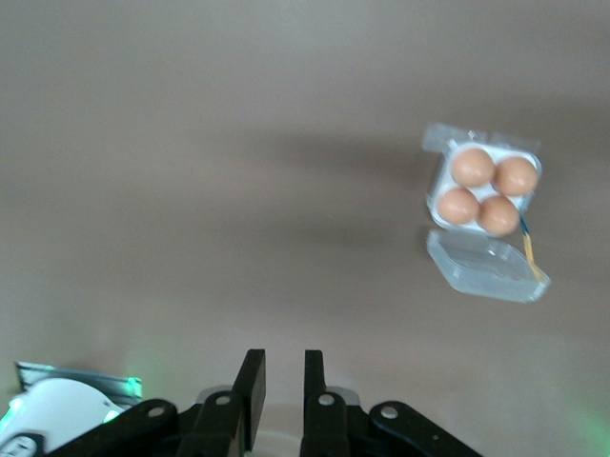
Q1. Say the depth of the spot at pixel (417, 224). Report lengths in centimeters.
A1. It's about 46.0 cm away.

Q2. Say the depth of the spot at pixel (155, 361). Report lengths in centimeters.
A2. Roughly 57.4 cm from the viewpoint.

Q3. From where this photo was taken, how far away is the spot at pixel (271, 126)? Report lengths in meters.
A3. Its depth is about 0.412 m.

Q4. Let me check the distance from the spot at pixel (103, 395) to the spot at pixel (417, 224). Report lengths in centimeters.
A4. Estimated: 56.3 cm.

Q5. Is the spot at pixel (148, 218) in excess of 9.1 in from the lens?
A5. Yes.

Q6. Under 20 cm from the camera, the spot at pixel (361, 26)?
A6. No.

